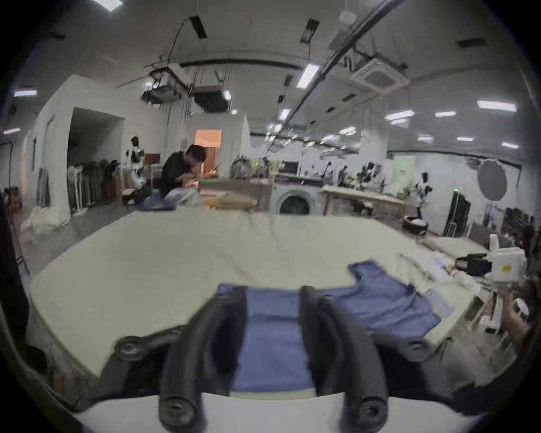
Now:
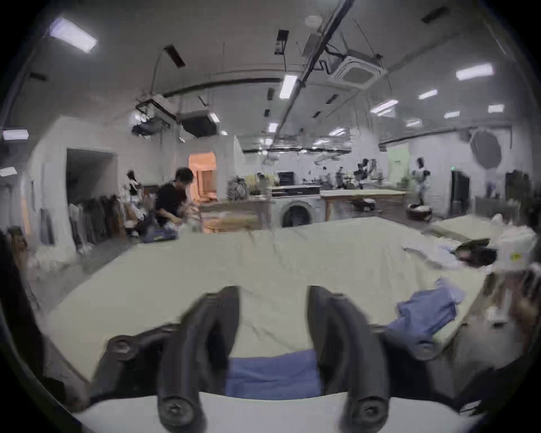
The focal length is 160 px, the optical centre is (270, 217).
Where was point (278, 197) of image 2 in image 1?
[280, 183]
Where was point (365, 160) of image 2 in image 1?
[371, 164]
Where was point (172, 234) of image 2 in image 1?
[171, 205]
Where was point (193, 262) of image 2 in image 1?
[190, 237]
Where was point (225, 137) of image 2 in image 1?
[235, 117]
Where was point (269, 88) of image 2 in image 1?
[287, 74]
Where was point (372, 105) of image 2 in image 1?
[387, 112]
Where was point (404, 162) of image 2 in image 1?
[408, 174]
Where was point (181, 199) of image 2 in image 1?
[182, 171]
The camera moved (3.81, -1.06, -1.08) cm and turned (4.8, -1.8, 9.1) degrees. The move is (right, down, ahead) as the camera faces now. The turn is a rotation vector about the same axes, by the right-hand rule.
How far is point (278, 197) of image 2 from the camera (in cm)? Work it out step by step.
In image 1: (280, 183)
Lens distortion: small
Without the rotation = (280, 183) rotated by (-4.8, 1.8, -9.1) degrees = (280, 195)
Disparity in x = 280 - 278 = 2 px, too small to triangulate
Estimated depth ≈ 170.4 cm
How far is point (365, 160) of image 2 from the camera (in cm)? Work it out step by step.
In image 1: (371, 164)
Lens distortion: too large to triangulate
Estimated depth ≈ 401.7 cm
